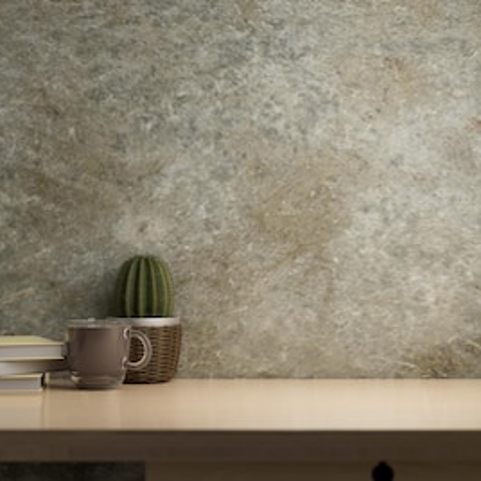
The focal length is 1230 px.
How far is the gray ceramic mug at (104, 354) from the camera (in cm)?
206.8
